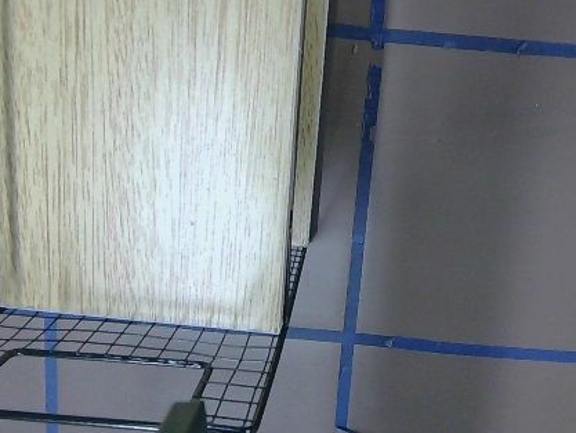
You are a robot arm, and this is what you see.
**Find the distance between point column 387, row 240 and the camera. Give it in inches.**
About 19.4 in from the camera.

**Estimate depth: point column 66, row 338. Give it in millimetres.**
About 542 mm.

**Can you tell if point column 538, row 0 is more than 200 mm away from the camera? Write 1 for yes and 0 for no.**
1

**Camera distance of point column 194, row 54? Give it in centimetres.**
Maybe 31.0 cm.

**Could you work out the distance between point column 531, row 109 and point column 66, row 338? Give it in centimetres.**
Looks like 40.7 cm.

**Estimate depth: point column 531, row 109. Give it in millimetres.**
Its depth is about 454 mm.

